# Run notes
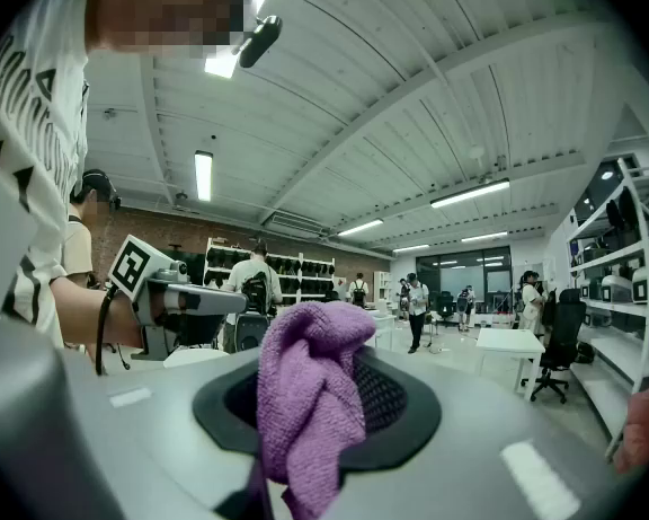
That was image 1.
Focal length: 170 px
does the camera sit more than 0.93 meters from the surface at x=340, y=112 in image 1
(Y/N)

Y.

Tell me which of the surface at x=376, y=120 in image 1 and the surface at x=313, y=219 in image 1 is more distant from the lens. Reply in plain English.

Depth comparison of the surface at x=376, y=120 in image 1 and the surface at x=313, y=219 in image 1: the farther is the surface at x=313, y=219 in image 1.

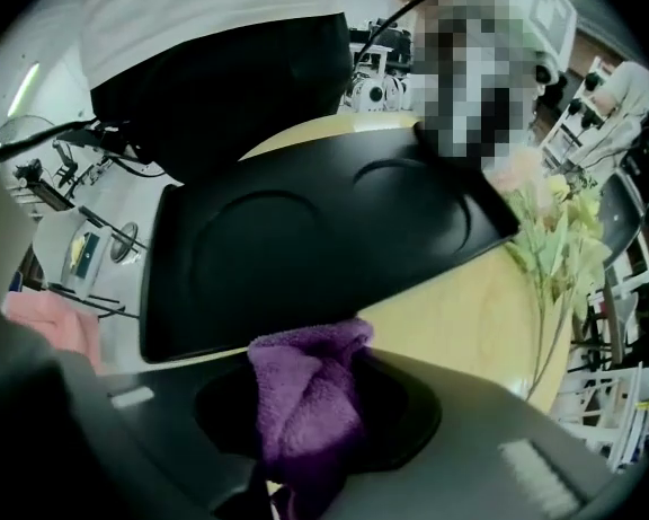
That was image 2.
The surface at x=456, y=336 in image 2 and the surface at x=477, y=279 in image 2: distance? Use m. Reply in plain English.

The segment joining the surface at x=456, y=336 in image 2 and the surface at x=477, y=279 in image 2 has a length of 0.07 meters.

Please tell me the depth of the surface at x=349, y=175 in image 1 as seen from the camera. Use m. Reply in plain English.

The distance between the lens and the surface at x=349, y=175 in image 1 is 2.48 meters.

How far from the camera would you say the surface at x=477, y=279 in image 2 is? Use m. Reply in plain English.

The scene depth at the surface at x=477, y=279 in image 2 is 0.16 meters.

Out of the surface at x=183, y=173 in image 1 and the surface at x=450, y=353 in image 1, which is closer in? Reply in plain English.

Between the surface at x=183, y=173 in image 1 and the surface at x=450, y=353 in image 1, the lens is nearest to the surface at x=183, y=173 in image 1.

